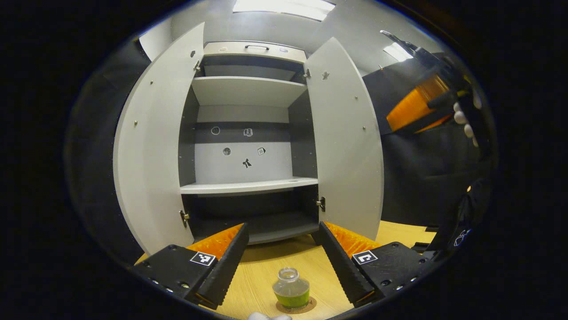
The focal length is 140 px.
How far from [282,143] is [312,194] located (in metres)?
0.369

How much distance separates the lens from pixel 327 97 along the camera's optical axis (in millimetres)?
413

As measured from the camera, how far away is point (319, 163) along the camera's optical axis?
1.613 ft

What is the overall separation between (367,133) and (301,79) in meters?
0.460

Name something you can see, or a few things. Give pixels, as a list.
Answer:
- round coaster (310, 305)
- wooden table (262, 275)

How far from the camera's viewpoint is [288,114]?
76.1 centimetres

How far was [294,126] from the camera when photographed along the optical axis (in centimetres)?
69.3

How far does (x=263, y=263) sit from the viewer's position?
0.406 metres

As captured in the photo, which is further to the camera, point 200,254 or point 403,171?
point 403,171

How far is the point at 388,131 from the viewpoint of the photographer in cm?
92.2

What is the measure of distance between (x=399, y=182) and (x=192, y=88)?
1.557 metres

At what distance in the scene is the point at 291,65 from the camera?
21.13 inches

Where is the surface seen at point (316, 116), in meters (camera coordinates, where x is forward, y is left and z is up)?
(0.488, -0.125, 0.187)

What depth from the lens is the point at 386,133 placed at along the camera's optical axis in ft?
3.041

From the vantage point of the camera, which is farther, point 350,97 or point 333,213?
point 333,213

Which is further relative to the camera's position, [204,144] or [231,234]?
[204,144]

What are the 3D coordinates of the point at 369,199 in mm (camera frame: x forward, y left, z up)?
(288, -212, -104)

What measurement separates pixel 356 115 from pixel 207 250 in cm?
40.5
